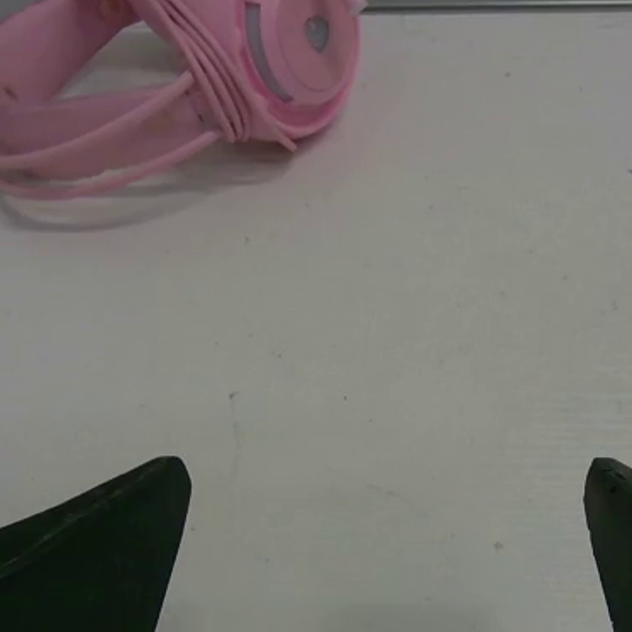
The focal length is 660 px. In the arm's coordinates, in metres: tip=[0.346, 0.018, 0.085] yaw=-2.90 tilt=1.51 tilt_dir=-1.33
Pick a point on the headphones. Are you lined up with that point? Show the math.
Headphones: at (270, 51)
Going straight down, the gripper lands at: (398, 606)
Gap right in the picture ≈ -0.058 m
Gap up in the picture ≈ 0.232 m
Picture right, in the arm's axes = (cos(yaw), sin(yaw)) = (cos(-2.90), sin(-2.90)) = (-0.971, -0.239)
Picture up, in the arm's axes = (-sin(yaw), cos(yaw)) = (0.239, -0.971)
Move = gap right · picture right + gap up · picture up = -0.058 · (-0.971, -0.239) + 0.232 · (0.239, -0.971) = (0.112, -0.211) m
New position = tip + move = (0.346, 0.018) + (0.112, -0.211) = (0.458, -0.193) m
Length of the move = √(0.112² + (-0.211)²) = 0.239 m
Lined up (within 0.02 m)? 0.239 ≥ 0.02, so no
